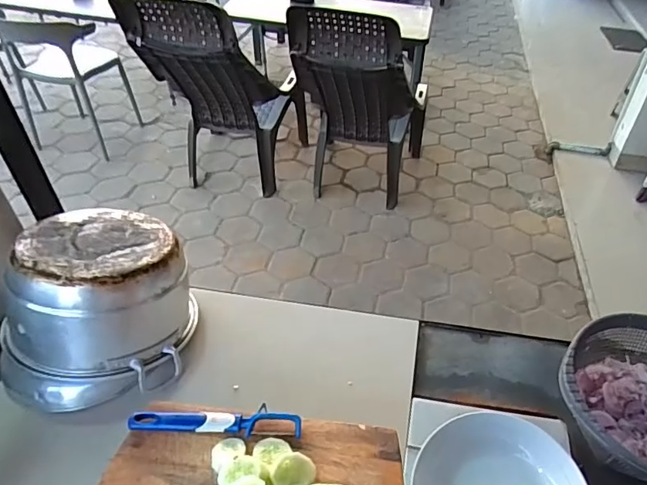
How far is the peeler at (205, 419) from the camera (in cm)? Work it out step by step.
Edge pixels: (127, 418), (302, 421)
Real size: about 19.0 cm
Size in pixels = sqrt((302 - 127)^2 + (421 - 418)^2) = 175 px
Focal length: about 480 px
Depth = focal length * real size / size in pixels = 480 * 19.0 / 175 = 52.1 cm
